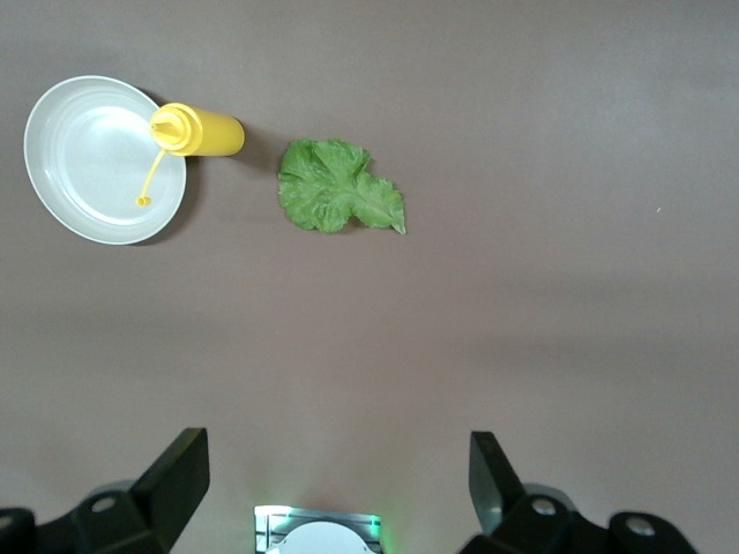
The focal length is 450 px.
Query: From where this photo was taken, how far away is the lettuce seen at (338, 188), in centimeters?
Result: Roughly 54.6 cm.
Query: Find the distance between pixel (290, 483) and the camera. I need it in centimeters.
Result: Its depth is about 67.6 cm.
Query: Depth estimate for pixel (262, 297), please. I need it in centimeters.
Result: Pixel (262, 297) sits about 59.9 cm away.
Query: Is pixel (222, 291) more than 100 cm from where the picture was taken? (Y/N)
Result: N
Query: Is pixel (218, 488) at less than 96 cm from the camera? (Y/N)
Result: Y
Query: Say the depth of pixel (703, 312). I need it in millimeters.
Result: 576 mm.
